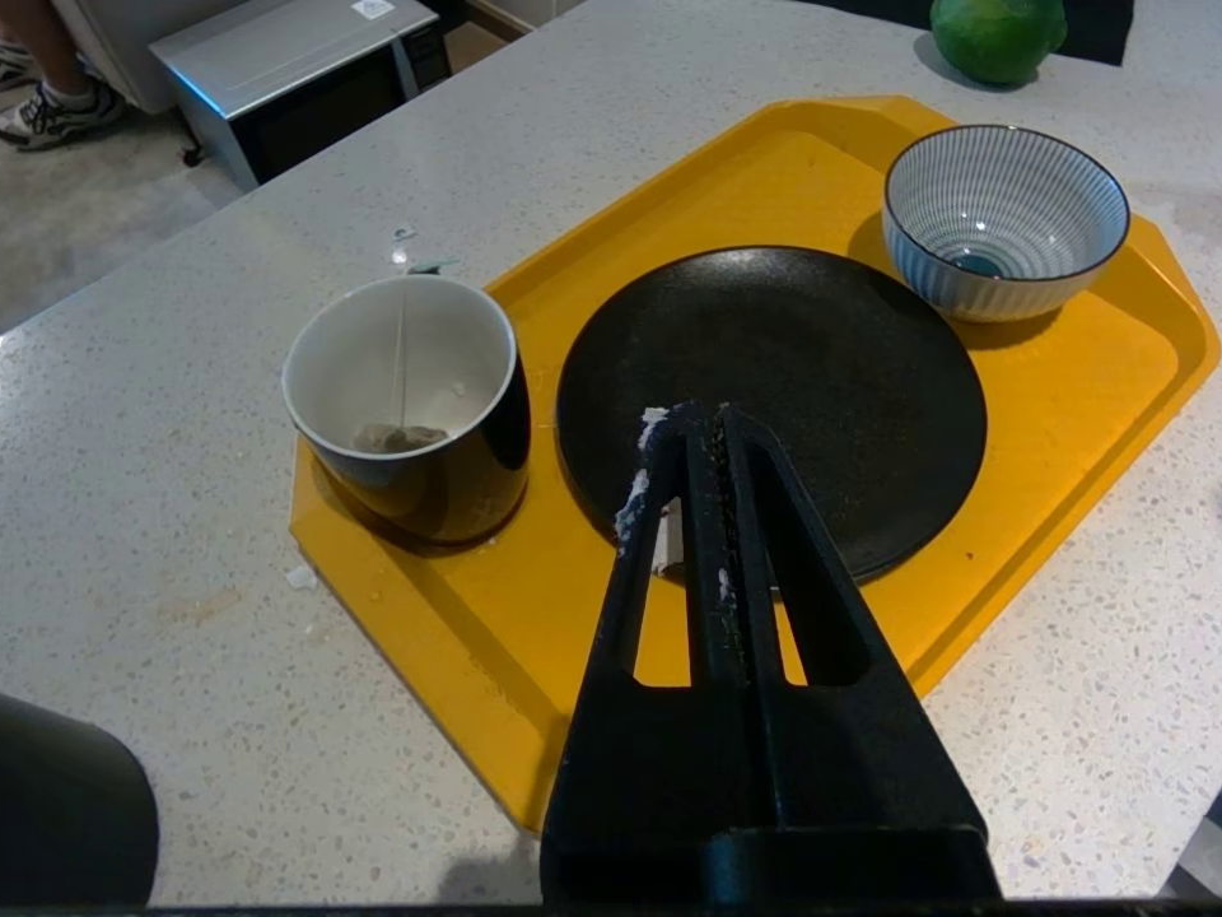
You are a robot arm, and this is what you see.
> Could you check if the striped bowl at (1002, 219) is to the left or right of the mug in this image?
right
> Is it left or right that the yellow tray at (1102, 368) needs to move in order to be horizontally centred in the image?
left
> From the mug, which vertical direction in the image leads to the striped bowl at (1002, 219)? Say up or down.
up
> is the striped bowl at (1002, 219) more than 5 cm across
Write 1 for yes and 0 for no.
1
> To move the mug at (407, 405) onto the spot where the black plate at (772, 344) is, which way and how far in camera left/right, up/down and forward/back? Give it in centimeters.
17 right, then 4 up, then 6 forward
